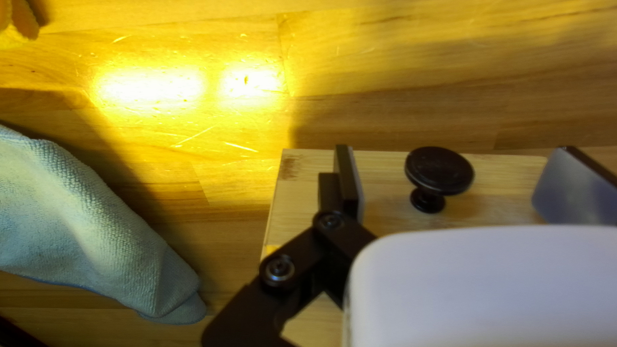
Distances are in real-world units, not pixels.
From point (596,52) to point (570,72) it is 13 mm.
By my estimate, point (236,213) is 264 mm from the camera.
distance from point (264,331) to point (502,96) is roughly 173 mm
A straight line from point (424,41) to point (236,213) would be 179 mm long.
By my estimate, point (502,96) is 183 mm from the camera.
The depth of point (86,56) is 183 mm.
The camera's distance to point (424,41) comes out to 166 mm.
